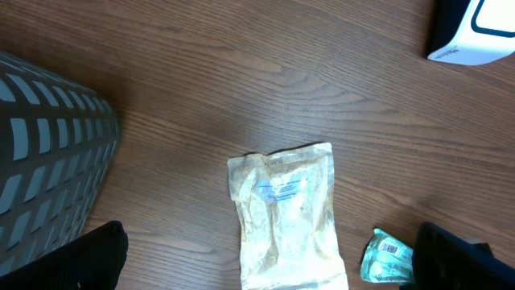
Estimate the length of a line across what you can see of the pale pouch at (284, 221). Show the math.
True size ≈ 13.5 cm
Opposite edges: (241, 227), (333, 216)
Size in the image = √((333 - 241)² + (227 - 216)²) = 93 px
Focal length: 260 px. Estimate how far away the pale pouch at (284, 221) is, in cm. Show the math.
Depth = focal length · true size / size in the image = 260 · 13.5 / 93 = 37.7 cm
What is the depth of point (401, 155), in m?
0.397
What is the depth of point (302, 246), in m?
0.375
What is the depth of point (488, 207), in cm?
42.0
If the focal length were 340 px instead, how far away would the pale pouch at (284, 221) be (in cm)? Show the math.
Depth = focal length · true size / size in the image = 340 · 13.5 / 93 = 49.4 cm
